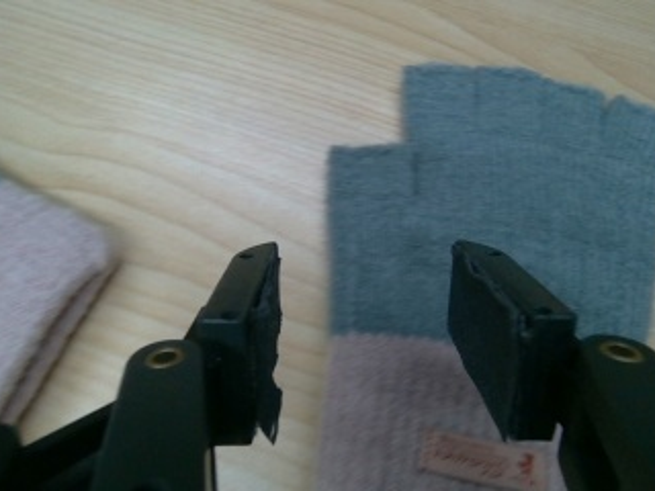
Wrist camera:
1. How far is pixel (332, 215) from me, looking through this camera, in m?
about 0.154 m
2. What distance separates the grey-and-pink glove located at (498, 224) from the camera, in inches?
about 5.8 in
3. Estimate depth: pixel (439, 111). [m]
about 0.163 m
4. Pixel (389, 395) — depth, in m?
about 0.131 m
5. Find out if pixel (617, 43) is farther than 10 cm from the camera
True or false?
true
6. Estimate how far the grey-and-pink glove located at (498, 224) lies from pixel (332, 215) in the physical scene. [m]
about 0.056 m
